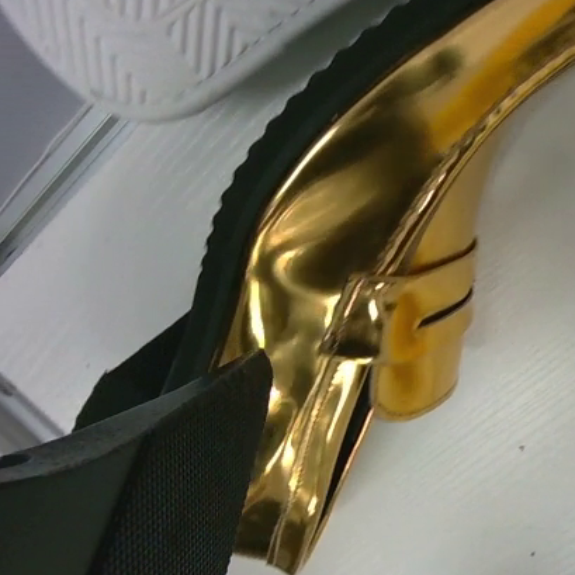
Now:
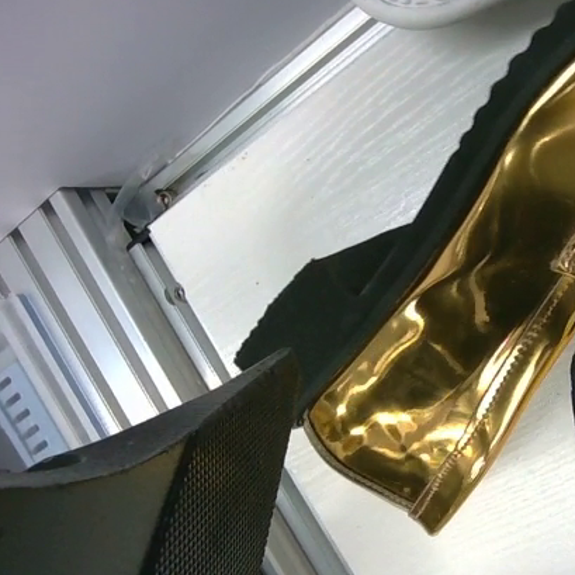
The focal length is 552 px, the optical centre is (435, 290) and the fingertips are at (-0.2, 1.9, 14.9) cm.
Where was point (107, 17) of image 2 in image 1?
out of view
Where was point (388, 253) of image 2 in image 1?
[173, 360]
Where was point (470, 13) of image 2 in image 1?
[209, 101]
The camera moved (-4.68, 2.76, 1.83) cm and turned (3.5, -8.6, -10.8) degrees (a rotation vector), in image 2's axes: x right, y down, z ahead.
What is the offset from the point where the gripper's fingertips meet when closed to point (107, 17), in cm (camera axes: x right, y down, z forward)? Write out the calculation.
Same point in image 1: out of view, so can't triangulate
Depth ≈ 20.6 cm
Right of the camera ≈ -12.4 cm
Down from the camera ≈ -10.3 cm
Offset = (right, down, depth) - fingertips = (-12.4, -10.3, 20.6) - (-0.2, 1.9, 14.9) = (-12.2, -12.2, 5.7) cm
If I closed now, would that point be between the fingertips? no
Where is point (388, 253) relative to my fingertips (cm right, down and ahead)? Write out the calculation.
Same point in image 1: (173, 360)
Lens distortion: small
With the camera's turn undone = (173, 360) rotated by (-3.5, 8.6, 10.8) degrees = (256, 349)
Parallax in x = 256 - 388 = -132 px
Pixels from centre = 256 - 435 = -179 px
Depth = (focal length × move right - pixels from centre × move ahead) / parallax = (552 × (-4.68) - (-179) × 1.83) / (-132) = (-2583.36 - (-327.57)) / (-132) = -2255.79 / (-132) = 17.1 cm
Right of the camera = (x - centre x) × depth / focal length = (388 - 435) × 17.1 / 552 = -1.5 cm
Down from the camera = (y - centre y) × depth / focal length = (253 - 290) × 17.1 / 552 = -1.1 cm
Offset = (right, down, depth) - fingertips = (-1.5, -1.1, 17.1) - (-0.2, 1.9, 14.9) = (-1.3, -3.0, 2.2) cm
If I closed now, would that point be between the fingertips? no
